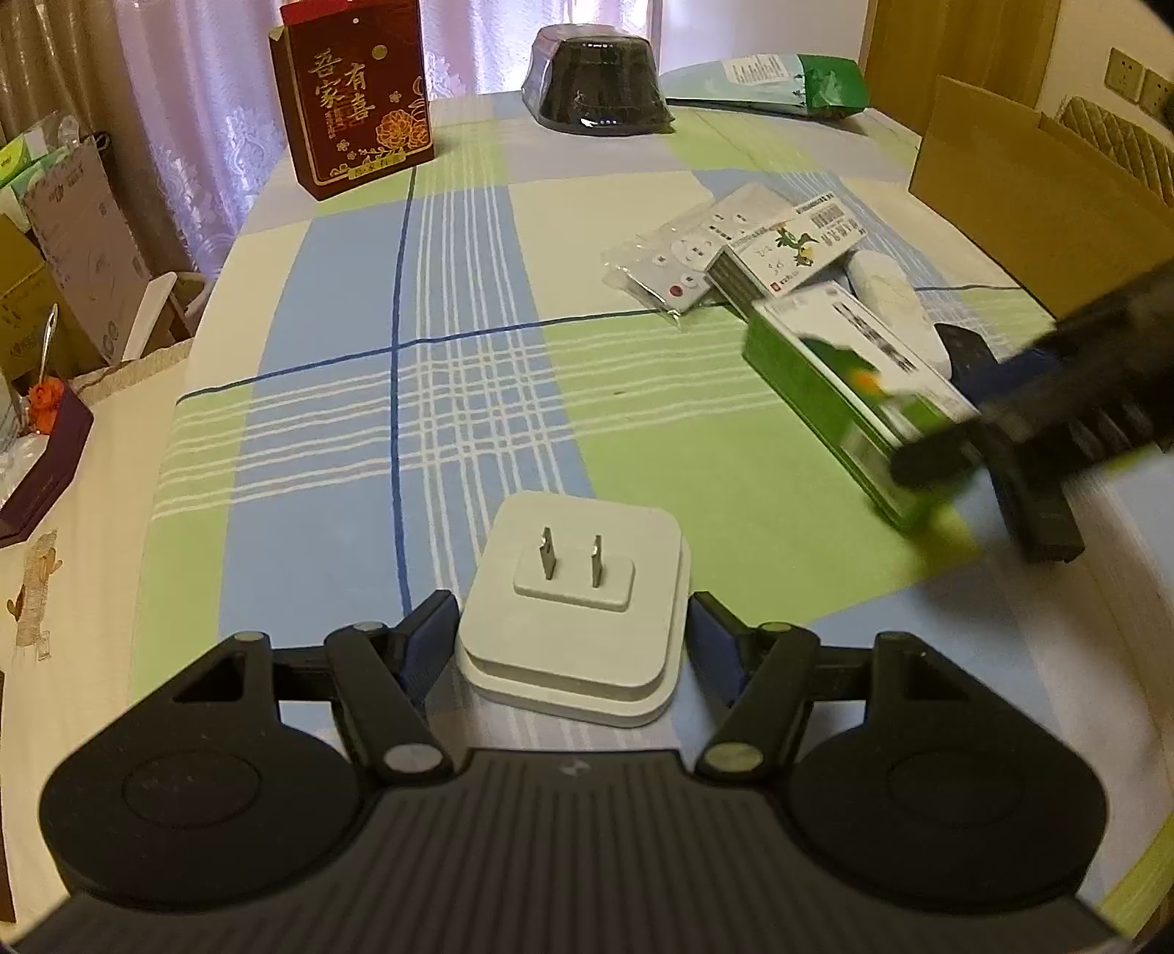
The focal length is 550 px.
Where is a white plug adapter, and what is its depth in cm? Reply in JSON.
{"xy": [579, 617], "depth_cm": 13.5}
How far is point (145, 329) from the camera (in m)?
0.81
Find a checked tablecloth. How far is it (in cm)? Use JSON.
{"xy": [411, 411], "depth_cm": 22.5}
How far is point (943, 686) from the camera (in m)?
0.07
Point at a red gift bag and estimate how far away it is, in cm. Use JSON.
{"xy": [351, 103], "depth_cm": 31.1}
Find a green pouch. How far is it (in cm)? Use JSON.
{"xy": [770, 80], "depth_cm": 48.2}
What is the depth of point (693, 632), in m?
0.14
